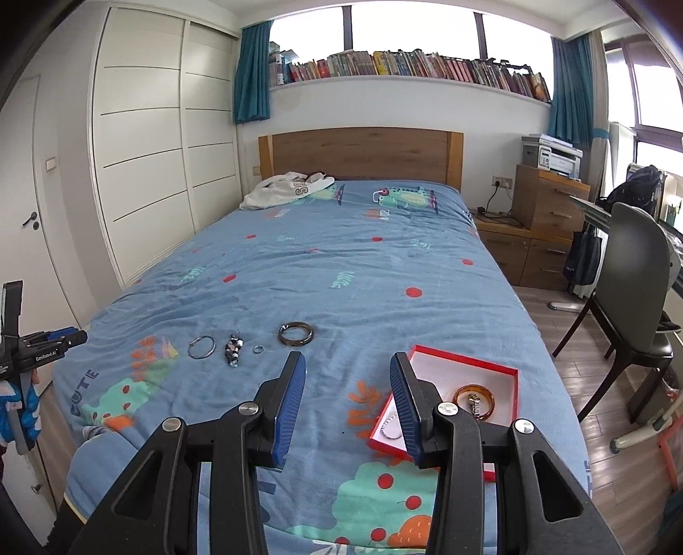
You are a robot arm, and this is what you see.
- How far does the spot at pixel (x=312, y=205) lie from the point of view of this shot?
- 147.3 cm
- So which is further, the spot at pixel (x=319, y=448) or the spot at pixel (x=326, y=201)?
- the spot at pixel (x=326, y=201)
- What depth would a depth sensor at the camera report for the spot at pixel (x=480, y=178)?
- 167.7 cm
- From the camera, how far is the spot at pixel (x=361, y=311)?
- 61.9 cm
- How far does the spot at pixel (x=166, y=409) lie from the point of view of this shot?
- 37.7 cm
